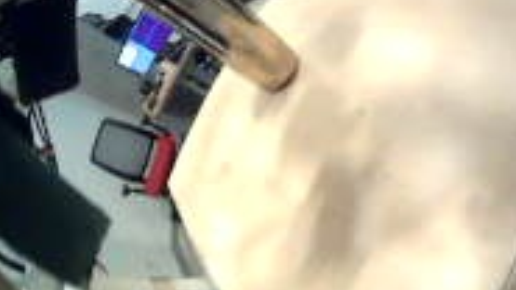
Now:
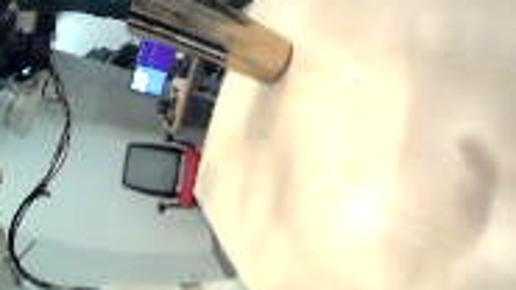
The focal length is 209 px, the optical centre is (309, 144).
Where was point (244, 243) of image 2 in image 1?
[217, 243]
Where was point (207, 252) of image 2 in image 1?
[165, 244]
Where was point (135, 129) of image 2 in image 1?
[113, 105]
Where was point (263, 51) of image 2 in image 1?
[270, 58]
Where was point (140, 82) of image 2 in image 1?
[127, 57]
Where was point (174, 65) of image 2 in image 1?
[165, 47]
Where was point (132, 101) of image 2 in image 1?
[115, 76]
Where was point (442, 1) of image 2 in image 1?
[445, 50]
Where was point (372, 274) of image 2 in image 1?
[347, 285]
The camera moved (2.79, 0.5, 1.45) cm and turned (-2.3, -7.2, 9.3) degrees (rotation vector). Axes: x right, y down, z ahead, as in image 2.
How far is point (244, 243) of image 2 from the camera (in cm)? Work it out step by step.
Match in image 1: (217, 243)
Lens distortion: too large to triangulate
Depth by eye ≈ 36.6 cm
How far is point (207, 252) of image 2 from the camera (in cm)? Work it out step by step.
Match in image 1: (165, 244)
Lens distortion: too large to triangulate
Depth by eye ≈ 193.3 cm
